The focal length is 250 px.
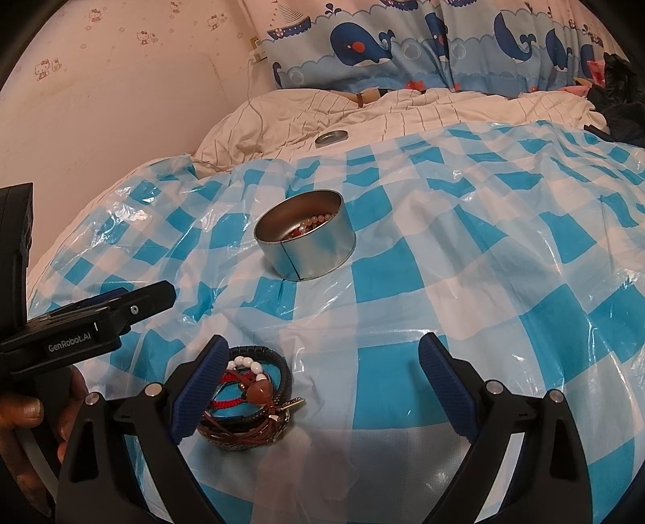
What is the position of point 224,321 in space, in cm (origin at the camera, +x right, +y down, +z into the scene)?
(-10.0, 5.1, 23.2)

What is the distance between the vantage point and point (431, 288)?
0.588 ft

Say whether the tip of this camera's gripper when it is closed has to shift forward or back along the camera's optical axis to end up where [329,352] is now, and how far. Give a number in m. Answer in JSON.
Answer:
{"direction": "forward", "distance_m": 0.023}

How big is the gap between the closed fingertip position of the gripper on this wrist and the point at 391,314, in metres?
0.068

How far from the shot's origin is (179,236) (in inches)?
17.21

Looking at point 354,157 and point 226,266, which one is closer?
point 226,266

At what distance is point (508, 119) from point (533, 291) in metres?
0.669

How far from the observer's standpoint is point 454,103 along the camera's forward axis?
572 millimetres

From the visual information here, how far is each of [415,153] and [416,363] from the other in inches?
13.70

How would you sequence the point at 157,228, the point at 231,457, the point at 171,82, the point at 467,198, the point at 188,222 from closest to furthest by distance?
1. the point at 231,457
2. the point at 467,198
3. the point at 157,228
4. the point at 188,222
5. the point at 171,82

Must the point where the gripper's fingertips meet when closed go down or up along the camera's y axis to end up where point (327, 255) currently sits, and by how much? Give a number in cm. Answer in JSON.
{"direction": "up", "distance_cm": 5.1}

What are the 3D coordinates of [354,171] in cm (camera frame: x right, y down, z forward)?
(5.4, -17.3, 40.6)

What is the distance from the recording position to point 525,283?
0.128 metres

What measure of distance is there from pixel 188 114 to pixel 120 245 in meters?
0.863

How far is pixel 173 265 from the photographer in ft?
1.121

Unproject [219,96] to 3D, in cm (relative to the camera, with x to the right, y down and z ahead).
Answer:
(-55.0, -91.6, 98.6)

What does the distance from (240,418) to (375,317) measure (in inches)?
4.63

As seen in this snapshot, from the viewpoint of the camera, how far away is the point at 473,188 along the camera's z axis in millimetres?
233

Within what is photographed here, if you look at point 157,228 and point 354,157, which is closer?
point 157,228

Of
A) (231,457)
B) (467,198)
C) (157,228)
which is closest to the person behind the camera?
(231,457)

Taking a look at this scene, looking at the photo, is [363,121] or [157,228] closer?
[157,228]

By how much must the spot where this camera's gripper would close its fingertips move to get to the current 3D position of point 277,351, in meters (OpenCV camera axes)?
(-0.035, 0.022, 0.044)

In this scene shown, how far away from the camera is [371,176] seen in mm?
365

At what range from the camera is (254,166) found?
0.404m

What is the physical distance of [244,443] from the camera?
0.118 meters

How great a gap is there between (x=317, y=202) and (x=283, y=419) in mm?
233

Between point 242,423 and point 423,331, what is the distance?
0.127 meters
